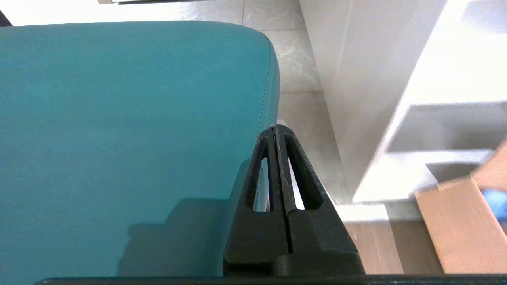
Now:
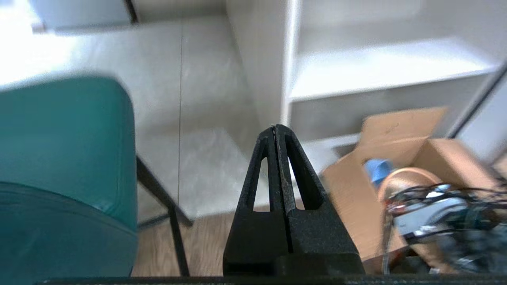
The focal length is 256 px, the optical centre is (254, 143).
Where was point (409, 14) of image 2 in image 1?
out of view
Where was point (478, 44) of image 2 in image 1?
out of view
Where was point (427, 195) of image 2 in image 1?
out of view
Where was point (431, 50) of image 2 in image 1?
out of view
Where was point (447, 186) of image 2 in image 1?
out of view
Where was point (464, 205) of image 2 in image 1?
out of view
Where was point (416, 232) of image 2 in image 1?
out of view
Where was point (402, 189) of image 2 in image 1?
out of view
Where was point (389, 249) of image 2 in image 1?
out of view
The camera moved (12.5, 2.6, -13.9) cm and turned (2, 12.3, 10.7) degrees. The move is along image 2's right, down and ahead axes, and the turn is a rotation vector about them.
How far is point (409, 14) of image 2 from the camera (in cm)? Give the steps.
In image 1: out of view, so can't triangulate
Depth by eye ≈ 84.7 cm
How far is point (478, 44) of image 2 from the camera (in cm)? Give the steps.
In image 1: out of view, so can't triangulate
Depth by eye ≈ 67.6 cm
